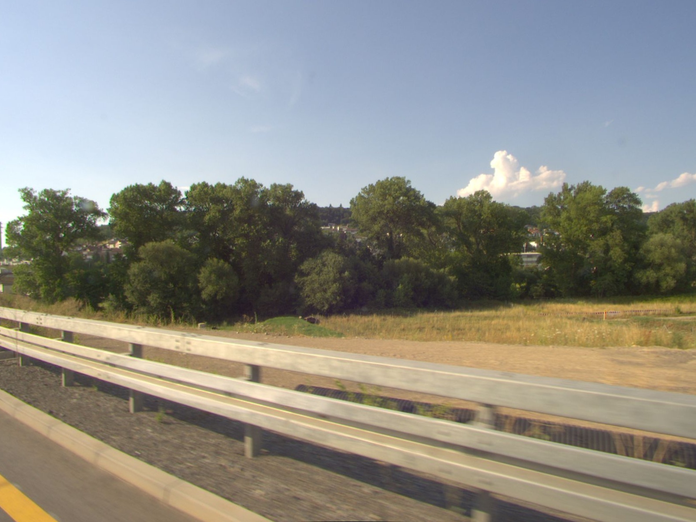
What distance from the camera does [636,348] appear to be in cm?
1383

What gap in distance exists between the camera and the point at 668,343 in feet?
52.8

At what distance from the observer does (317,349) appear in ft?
42.8

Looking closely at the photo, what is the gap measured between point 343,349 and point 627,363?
7.80 metres

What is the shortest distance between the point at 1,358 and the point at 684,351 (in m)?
18.1

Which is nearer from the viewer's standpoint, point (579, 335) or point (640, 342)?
point (640, 342)

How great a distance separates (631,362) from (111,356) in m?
13.5

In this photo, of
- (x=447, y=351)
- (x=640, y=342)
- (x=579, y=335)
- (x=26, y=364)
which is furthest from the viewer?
(x=579, y=335)

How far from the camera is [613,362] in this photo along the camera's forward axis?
1150 cm

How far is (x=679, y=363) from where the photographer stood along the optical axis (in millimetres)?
11605

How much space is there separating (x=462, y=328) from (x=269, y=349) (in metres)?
56.3

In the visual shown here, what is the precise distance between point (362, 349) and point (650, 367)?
7.68 m

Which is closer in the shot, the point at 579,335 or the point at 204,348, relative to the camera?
the point at 204,348

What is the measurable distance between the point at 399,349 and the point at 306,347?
285 cm

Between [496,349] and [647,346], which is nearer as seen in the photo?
[496,349]

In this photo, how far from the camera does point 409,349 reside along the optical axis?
12957 mm

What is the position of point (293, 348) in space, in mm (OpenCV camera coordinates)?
(-1697, 2606, 13221)

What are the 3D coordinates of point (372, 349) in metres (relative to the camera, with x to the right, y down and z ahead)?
(0.75, 2.59, 13.02)

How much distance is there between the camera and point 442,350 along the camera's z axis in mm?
12800

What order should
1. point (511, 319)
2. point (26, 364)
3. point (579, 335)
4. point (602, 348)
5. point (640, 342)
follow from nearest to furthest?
1. point (26, 364)
2. point (602, 348)
3. point (640, 342)
4. point (579, 335)
5. point (511, 319)

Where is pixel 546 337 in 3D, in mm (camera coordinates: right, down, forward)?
(7680, 2845, 16484)

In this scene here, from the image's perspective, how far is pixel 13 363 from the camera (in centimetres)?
730

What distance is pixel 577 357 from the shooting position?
39.9 ft
